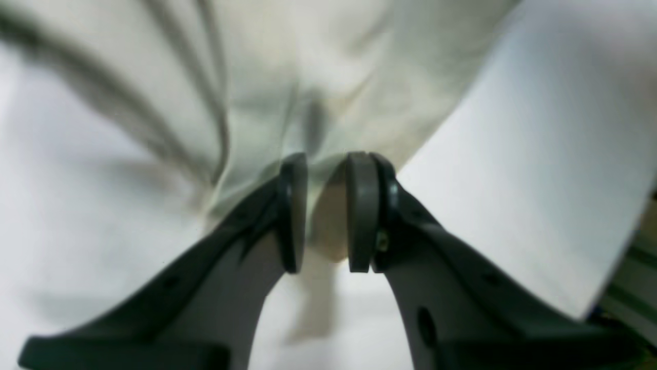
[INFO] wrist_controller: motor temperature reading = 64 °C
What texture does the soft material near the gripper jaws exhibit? Wrinkled, with soft folds
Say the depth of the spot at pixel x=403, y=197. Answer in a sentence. I'd say 93 millimetres.
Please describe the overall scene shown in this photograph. A close view from a gripper shows two dark jaws pointing towards a pale, crumpled piece of fabric. The fabric lies on a white surface, and a darker area is visible at the lower right corner. Much of the image is somewhat blurred.
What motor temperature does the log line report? 64 °C
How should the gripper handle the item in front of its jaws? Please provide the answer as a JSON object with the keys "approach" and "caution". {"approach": "Pinch a raised fold of the fabric between the jaws and lift slowly.", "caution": "Avoid pressing the jaws hard into the surface beneath or dragging the fabric while it is caught."}
